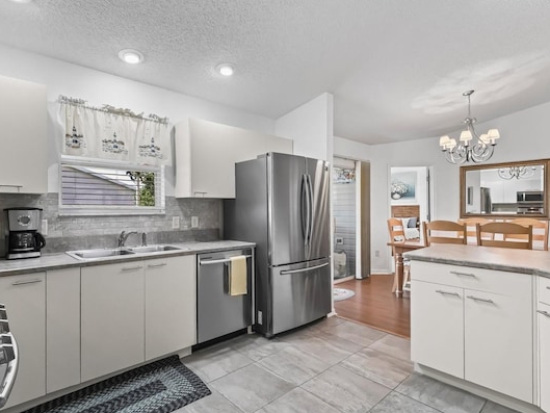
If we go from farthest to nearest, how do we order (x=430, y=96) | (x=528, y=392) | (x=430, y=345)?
(x=430, y=96)
(x=430, y=345)
(x=528, y=392)

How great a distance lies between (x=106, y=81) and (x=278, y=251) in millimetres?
2206

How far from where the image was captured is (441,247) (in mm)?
2720

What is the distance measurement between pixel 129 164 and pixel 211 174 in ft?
2.55

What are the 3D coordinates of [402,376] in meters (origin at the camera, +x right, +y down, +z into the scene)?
(0.94, 1.26, 2.28)

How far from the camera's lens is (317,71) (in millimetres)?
3085

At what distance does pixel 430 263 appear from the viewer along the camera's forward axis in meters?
2.22

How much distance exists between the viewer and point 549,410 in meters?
1.71

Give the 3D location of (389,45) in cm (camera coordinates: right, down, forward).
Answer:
(96, -136, 272)

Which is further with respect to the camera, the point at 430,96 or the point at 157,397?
the point at 430,96

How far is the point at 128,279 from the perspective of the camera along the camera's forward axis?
2.20 meters

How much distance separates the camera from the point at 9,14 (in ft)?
6.55

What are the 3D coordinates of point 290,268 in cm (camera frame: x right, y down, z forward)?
(15, 62, 304)

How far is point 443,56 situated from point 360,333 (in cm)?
272

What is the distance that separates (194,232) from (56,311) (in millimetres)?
1544

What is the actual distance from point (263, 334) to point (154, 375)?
3.54ft

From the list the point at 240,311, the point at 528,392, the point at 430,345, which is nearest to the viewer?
the point at 528,392

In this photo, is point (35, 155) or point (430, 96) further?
point (430, 96)

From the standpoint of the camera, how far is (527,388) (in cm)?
181

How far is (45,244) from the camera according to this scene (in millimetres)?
2251

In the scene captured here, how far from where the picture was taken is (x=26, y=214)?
2.15 metres

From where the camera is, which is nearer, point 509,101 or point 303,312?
point 303,312

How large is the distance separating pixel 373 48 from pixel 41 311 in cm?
319
